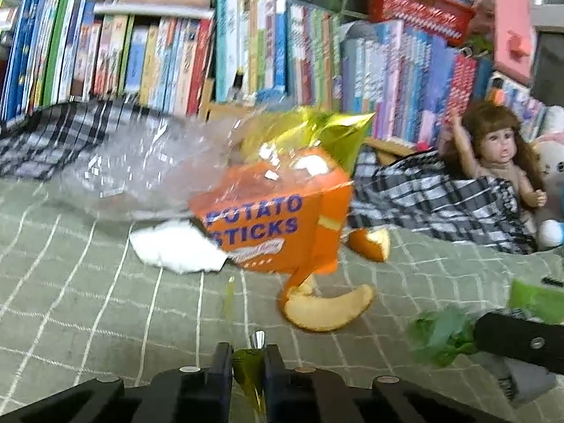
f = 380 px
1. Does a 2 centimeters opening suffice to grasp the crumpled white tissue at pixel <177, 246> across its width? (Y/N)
N
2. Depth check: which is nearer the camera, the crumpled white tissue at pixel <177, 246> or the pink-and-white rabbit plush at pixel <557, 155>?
crumpled white tissue
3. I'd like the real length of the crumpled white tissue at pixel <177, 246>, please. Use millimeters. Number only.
60
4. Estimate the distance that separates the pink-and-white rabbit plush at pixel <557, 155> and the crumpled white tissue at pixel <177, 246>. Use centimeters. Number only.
65.6
